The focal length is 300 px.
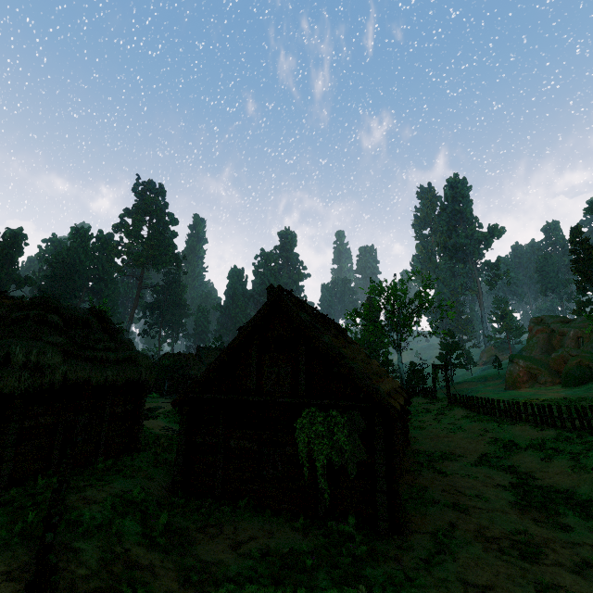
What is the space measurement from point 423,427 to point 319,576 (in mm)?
18958

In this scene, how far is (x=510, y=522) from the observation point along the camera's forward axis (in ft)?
31.6

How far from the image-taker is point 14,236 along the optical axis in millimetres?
66812

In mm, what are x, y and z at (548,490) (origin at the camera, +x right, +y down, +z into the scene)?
(10425, 8015, 12242)

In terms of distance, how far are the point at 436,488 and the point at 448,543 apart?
4.41 meters

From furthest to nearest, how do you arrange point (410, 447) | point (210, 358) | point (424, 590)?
1. point (210, 358)
2. point (410, 447)
3. point (424, 590)

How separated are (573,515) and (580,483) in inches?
115

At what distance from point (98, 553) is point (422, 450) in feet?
57.6

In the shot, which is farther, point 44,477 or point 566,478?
point 566,478

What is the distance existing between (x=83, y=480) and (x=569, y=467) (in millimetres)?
19445

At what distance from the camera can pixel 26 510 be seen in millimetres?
6805

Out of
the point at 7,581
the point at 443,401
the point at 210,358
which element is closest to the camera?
the point at 7,581

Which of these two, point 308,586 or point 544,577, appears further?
point 544,577

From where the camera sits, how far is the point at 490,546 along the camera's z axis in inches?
325

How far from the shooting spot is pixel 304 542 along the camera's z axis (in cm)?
828

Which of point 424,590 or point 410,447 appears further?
point 410,447

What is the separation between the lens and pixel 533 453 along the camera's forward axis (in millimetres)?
15359

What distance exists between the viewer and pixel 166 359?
46.0m

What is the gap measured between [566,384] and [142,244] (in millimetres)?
88743

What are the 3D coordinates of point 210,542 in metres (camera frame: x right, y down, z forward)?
(-2.37, 6.81, 8.20)

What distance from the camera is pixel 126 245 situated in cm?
7775

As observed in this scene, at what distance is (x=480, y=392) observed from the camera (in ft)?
143

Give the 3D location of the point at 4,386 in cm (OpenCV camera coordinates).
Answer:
(-864, 267, 877)
